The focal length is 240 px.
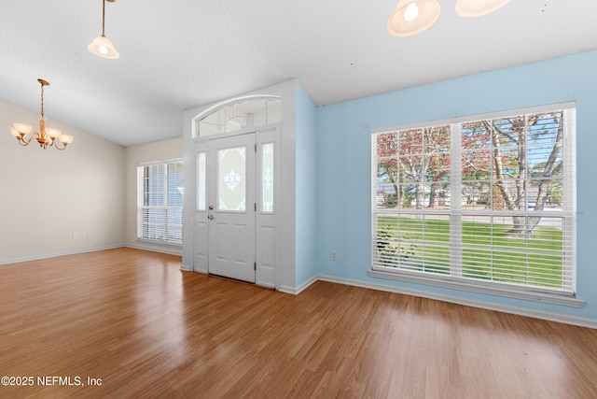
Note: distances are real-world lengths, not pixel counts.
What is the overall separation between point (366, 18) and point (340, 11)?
0.25m

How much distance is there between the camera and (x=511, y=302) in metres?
2.58

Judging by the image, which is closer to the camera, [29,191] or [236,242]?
[236,242]

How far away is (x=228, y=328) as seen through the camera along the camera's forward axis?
229 centimetres

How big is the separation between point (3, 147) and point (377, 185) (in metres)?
6.87

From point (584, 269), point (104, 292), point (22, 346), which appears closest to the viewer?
point (22, 346)

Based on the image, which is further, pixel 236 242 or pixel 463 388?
pixel 236 242

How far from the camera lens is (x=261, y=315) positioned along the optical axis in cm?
255

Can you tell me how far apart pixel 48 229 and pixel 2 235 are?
2.03 ft

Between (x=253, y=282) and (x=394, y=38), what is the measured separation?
346 cm

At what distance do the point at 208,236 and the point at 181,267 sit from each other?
89cm

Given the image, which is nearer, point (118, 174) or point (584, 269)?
point (584, 269)

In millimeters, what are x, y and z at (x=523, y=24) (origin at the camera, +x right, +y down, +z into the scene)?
(2045, -1584, 2162)

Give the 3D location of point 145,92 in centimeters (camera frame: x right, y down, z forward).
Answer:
(-244, -169, 379)

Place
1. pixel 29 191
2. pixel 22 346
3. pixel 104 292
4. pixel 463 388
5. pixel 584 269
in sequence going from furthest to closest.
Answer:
pixel 29 191
pixel 104 292
pixel 584 269
pixel 22 346
pixel 463 388

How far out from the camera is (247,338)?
6.95 feet

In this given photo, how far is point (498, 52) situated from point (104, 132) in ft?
24.0

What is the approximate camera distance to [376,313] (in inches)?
102

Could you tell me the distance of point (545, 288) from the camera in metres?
2.48

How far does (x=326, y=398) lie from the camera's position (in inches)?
58.3

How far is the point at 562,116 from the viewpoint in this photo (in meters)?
2.45

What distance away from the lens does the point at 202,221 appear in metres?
4.05

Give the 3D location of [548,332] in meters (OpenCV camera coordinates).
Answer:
(2.31, 1.23, 2.21)
